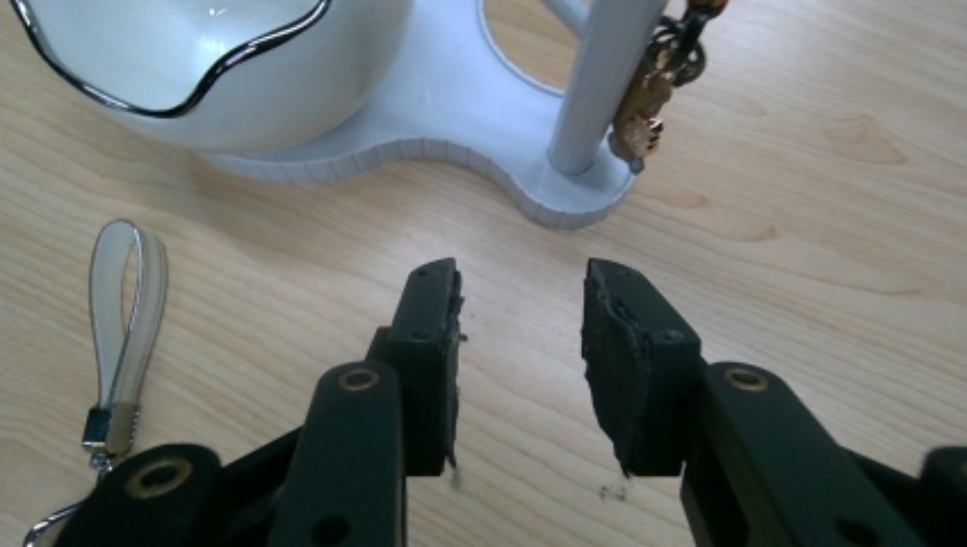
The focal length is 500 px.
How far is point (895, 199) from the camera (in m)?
0.224
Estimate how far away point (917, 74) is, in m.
0.243
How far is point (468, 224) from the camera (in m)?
0.217
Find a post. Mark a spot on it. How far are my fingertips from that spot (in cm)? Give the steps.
Where the fingertips would meet: pixel (521, 311), depth: about 11.2 cm
Post: pixel (598, 78), depth: about 15.6 cm
Forward = object depth - fingertip depth = 15.6 - 11.2 = 4.4 cm
Right of the fingertips: about 2.8 cm
Down from the fingertips: about -7.0 cm
Distance = sqrt(forward^2 + right^2 + down^2) = sqrt(4.4^2 + 2.8^2 + (-7.0)^2) = 8.7 cm
